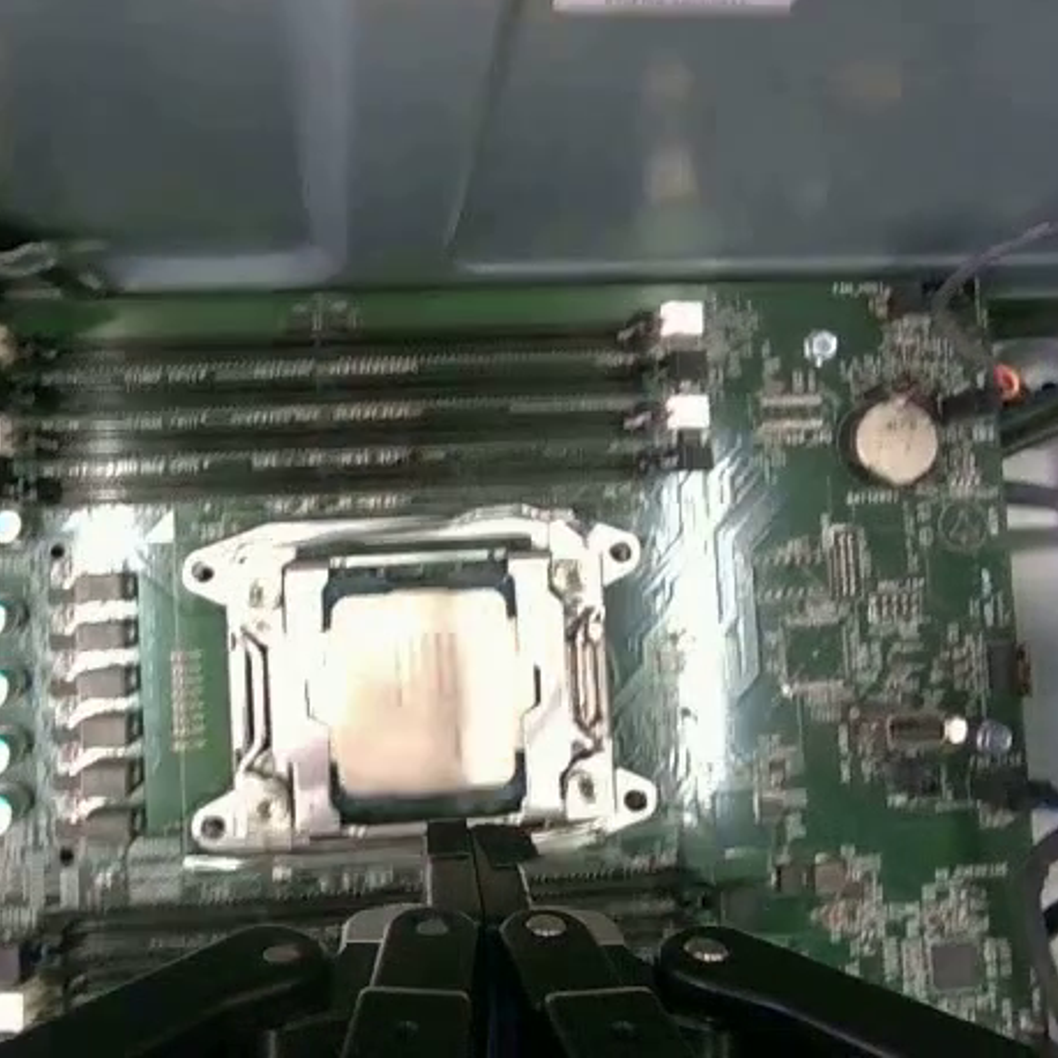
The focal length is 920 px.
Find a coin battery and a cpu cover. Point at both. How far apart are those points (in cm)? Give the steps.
Coin battery: at (883, 435), depth: about 21.1 cm
Cpu cover: at (576, 673), depth: about 20.3 cm
Difference in the image plane: about 9.0 cm
Depth difference = 21.1 - 20.3 = 0.8 cm
Straight-line distance = sqrt(difference in the image plane^2 + depth difference^2) = sqrt(9.0^2 + 0.8^2) = 9.0 cm
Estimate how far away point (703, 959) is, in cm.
10.7
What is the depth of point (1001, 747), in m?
0.212
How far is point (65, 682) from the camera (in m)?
0.199
